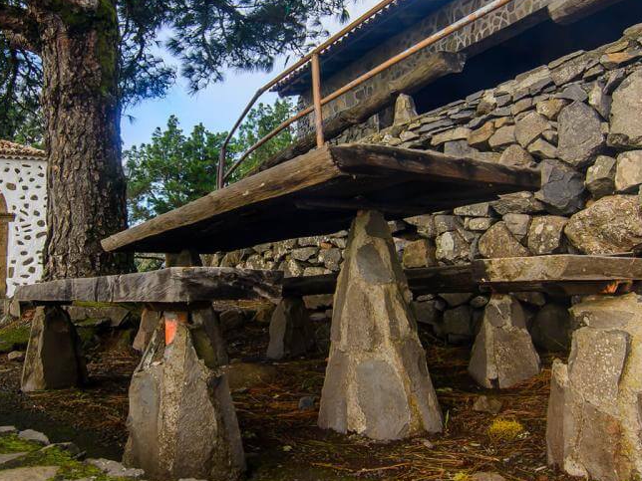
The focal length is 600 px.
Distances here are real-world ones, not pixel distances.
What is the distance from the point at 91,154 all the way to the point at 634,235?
14.0 feet

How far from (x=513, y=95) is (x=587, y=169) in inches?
31.1

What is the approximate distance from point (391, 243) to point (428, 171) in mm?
498

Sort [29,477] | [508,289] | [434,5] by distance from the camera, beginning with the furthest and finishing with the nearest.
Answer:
[434,5] > [508,289] > [29,477]

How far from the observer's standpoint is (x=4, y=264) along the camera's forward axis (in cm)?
1209

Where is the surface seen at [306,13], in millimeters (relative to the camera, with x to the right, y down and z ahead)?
(-198, -3011, 7661)

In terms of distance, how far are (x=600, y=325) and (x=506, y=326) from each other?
3.78ft

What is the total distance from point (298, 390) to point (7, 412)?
1492 millimetres

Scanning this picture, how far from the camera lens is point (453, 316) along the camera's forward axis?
421 cm

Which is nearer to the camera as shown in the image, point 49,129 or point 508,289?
point 508,289

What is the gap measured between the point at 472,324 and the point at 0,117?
6613 mm

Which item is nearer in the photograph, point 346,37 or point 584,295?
point 584,295

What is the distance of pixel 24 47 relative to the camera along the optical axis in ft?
20.5

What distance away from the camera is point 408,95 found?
5.29m

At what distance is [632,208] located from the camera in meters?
3.25

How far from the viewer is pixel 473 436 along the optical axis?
2.41 metres

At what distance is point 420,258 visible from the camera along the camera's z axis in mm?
4545

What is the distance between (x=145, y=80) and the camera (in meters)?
8.41

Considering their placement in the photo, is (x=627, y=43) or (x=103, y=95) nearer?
(x=627, y=43)

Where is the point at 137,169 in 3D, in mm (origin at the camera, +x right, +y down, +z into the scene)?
(-5192, -2008, 16330)

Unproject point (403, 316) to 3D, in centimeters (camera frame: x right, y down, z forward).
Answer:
(32, 30, 250)

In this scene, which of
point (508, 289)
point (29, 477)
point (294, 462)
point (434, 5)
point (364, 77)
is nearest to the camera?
point (29, 477)

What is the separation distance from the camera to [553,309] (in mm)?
3608
